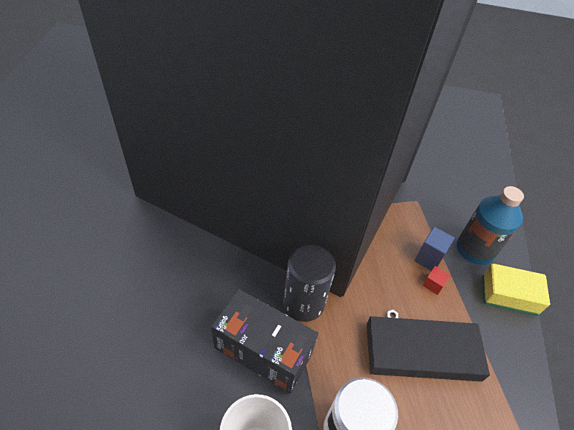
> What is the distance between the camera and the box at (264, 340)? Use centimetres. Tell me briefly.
Depth: 61.6 centimetres.
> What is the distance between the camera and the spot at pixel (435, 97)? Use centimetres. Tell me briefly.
Depth: 74.7 centimetres.
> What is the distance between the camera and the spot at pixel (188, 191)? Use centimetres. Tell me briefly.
Depth: 74.7 centimetres.
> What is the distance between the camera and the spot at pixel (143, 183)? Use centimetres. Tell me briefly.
Depth: 80.1 centimetres.
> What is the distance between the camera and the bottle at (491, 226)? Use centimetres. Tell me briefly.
Depth: 73.3 centimetres.
